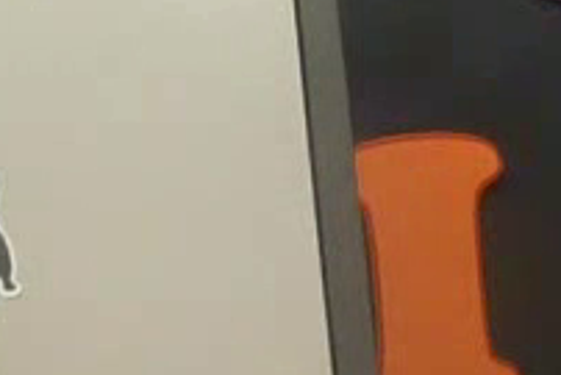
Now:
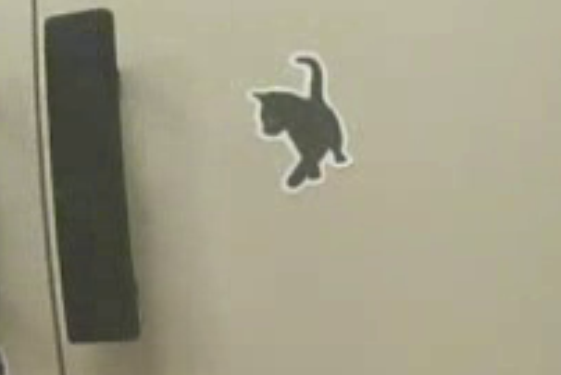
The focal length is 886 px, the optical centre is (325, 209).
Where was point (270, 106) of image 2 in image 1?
out of view
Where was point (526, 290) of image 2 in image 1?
out of view
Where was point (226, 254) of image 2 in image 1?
out of view
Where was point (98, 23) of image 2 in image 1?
out of view
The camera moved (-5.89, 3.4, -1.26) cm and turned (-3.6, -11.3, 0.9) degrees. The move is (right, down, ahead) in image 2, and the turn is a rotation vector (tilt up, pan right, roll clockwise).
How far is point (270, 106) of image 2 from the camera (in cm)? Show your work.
Same point in image 1: out of view, so can't triangulate
Depth ≈ 34.7 cm
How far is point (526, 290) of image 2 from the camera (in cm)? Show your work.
Same point in image 1: out of view, so can't triangulate
Depth ≈ 33.2 cm
